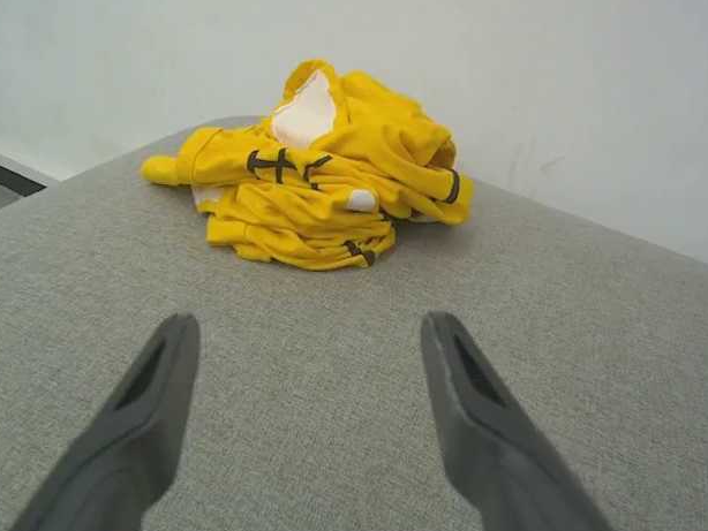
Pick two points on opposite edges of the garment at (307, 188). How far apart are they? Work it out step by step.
Physical span: about 14.7 cm
Edges: (216, 246), (426, 115)
Apparent span = sqrt((426 - 216)^2 + (246 - 115)^2) = 248 px
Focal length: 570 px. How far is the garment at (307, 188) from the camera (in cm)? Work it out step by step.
Depth = focal length * physical span / apparent span = 570 * 14.7 / 248 = 33.8 cm
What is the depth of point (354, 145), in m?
0.34
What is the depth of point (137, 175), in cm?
42.7
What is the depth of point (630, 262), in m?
0.42
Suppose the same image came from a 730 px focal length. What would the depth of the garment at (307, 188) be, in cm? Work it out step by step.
Depth = focal length * physical span / apparent span = 730 * 14.7 / 248 = 43.3 cm
